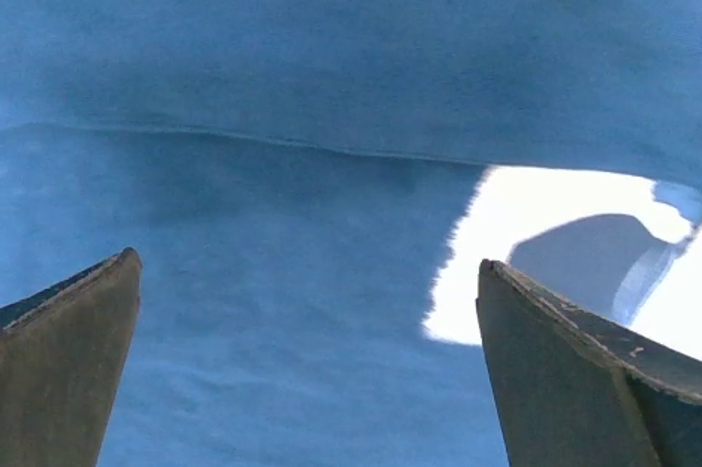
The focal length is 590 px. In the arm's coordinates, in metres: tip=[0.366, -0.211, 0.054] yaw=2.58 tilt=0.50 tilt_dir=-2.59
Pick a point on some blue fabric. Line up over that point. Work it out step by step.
Blue fabric: pixel (104, 24)
Where the gripper would land: (283, 204)
Error right in the image: about -0.045 m
Error up in the image: about 0.057 m
Image right, in the arm's axes = (cos(yaw), sin(yaw)) = (cos(2.58), sin(2.58)) = (-0.846, 0.533)
Image up, in the arm's axes = (-sin(yaw), cos(yaw)) = (-0.533, -0.846)
Move = error right * image right + error up * image up = -0.045 * (-0.846, 0.533) + 0.057 * (-0.533, -0.846) = (0.008, -0.072) m
Goal = tip + move = (0.366, -0.211) + (0.008, -0.072) = (0.374, -0.283) m
Length of the move = sqrt(0.008^2 + (-0.072)^2) = 0.072 m
Lined up before the move (within 0.02 m)? 0.072 >= 0.02, so no
